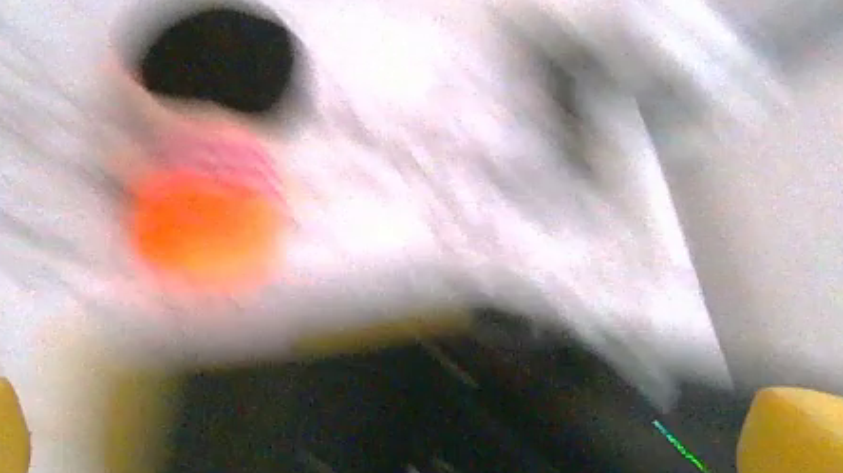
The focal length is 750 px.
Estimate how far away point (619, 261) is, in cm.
71.0
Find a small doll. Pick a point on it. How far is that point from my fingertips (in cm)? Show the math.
Where the fingertips would meet: at (382, 422), depth ~ 9.5 cm
Small doll: at (211, 75), depth ~ 42.5 cm
Forward = object depth - fingertip depth = 42.5 - 9.5 = 33.0 cm
Right of the fingertips ~ -9.4 cm
Down from the fingertips ~ -9.6 cm
Distance = sqrt(forward**2 + right**2 + down**2) = sqrt(33.0**2 + (-9.4)**2 + (-9.6)**2) = 35.6 cm
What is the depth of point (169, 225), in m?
0.40
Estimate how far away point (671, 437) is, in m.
0.13
